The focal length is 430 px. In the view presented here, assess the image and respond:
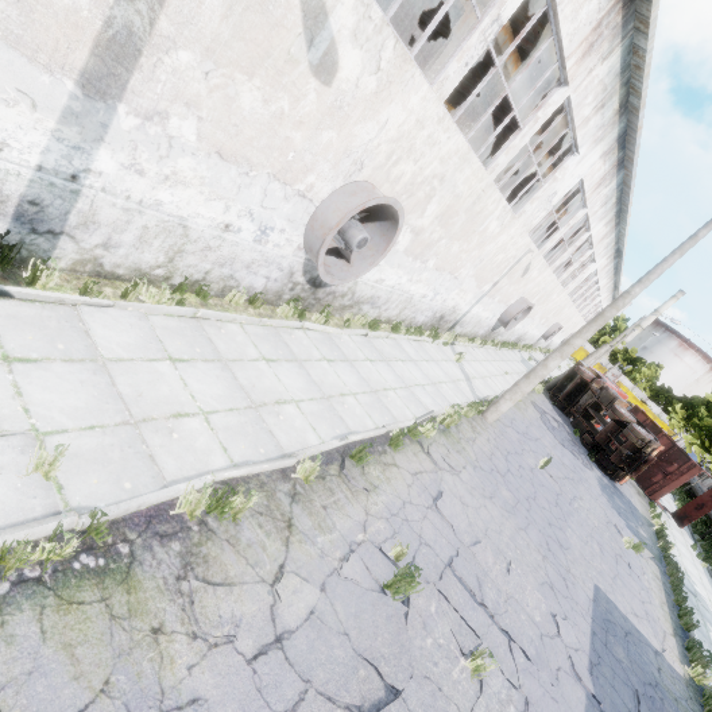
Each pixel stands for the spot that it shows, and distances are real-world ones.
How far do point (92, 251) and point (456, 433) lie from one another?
9384 millimetres

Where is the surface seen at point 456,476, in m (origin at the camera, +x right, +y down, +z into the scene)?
(2.30, 2.76, 9.87)

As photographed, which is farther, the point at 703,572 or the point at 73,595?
the point at 703,572

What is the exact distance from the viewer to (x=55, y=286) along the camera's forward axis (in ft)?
19.2

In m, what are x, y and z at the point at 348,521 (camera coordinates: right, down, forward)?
(-0.11, 2.43, 6.34)

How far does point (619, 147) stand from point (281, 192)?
14590 millimetres

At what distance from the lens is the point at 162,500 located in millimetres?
4570

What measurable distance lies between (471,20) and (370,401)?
33.4 feet

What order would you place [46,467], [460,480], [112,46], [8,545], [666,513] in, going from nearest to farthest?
[8,545]
[46,467]
[112,46]
[460,480]
[666,513]

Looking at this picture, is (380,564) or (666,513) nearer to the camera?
(380,564)

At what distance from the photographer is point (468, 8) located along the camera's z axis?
1122 cm

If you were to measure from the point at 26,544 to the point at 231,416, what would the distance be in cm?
298

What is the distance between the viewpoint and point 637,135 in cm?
1471

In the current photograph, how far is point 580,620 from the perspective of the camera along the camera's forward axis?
8.82 metres

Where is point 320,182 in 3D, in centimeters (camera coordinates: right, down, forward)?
(-65, -317, 790)

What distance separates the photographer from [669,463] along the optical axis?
972 inches

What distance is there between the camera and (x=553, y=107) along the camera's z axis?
10.9 metres

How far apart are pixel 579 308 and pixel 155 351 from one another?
44.2 meters

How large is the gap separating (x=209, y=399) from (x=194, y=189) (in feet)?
10.3

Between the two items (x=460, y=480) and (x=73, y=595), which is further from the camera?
(x=460, y=480)

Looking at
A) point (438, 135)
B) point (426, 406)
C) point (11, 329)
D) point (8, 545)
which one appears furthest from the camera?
point (426, 406)

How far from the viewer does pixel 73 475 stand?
13.8ft

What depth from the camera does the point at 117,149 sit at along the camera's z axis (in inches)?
211
